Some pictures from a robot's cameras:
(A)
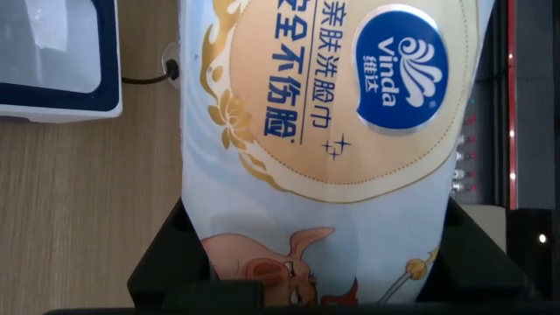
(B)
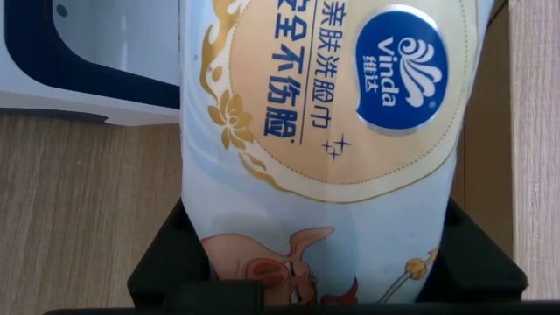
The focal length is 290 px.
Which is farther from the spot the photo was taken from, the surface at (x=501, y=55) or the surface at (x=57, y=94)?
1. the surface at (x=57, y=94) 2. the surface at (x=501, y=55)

2.

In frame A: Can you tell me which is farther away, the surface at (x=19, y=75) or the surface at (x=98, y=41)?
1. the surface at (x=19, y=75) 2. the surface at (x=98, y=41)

2.

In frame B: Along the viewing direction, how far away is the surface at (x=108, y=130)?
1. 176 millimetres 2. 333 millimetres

1.

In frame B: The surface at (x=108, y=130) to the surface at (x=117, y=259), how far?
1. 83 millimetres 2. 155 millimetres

1.

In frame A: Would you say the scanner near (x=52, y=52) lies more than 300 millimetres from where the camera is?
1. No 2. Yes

1.

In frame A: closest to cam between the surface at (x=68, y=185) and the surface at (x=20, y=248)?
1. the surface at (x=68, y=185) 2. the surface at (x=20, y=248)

2.

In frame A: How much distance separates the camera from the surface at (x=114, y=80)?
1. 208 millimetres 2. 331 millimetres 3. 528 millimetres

1.

